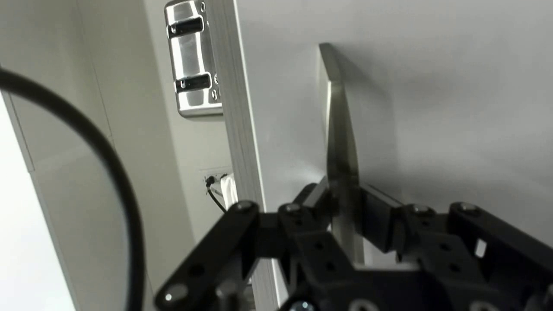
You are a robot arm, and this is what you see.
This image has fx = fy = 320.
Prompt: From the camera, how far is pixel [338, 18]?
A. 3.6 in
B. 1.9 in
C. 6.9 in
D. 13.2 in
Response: C

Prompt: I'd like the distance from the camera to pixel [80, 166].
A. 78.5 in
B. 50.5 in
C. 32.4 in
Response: C

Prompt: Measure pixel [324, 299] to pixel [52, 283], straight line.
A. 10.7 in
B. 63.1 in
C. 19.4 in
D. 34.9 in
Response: D

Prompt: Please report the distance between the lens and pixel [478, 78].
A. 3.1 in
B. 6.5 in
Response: B

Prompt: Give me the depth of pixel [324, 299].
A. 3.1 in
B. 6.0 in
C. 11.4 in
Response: A

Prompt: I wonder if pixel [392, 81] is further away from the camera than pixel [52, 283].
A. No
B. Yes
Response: A

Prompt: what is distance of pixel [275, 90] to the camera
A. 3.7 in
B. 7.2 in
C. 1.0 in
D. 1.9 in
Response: B

